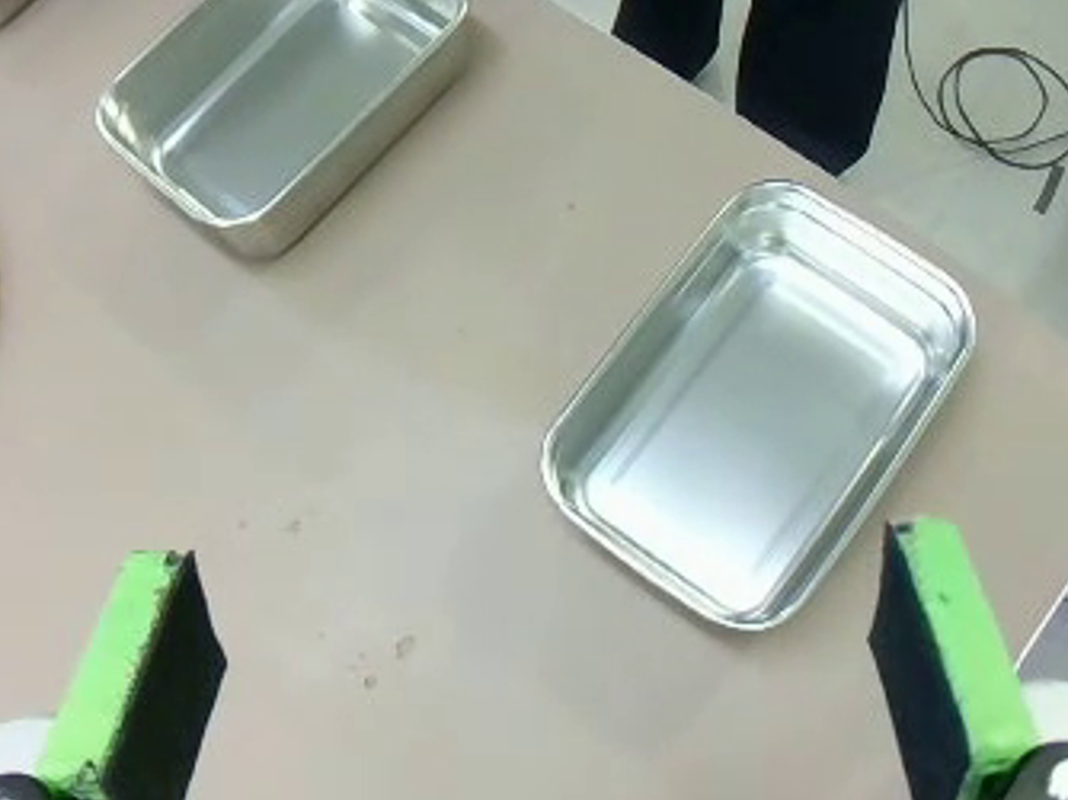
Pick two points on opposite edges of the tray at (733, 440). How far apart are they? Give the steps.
Actual size: about 13.7 cm
Edge pixels: (641, 314), (882, 489)
Apparent size = sqrt((882 - 641)^2 + (489 - 314)^2) = 298 px
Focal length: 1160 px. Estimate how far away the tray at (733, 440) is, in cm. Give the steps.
Depth = focal length * actual size / apparent size = 1160 * 13.7 / 298 = 53.3 cm
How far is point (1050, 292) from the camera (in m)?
1.483
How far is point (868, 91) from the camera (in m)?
1.298
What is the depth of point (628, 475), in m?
0.522
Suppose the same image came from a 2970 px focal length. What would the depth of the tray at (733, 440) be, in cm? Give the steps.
Depth = focal length * actual size / apparent size = 2970 * 13.7 / 298 = 136.5 cm
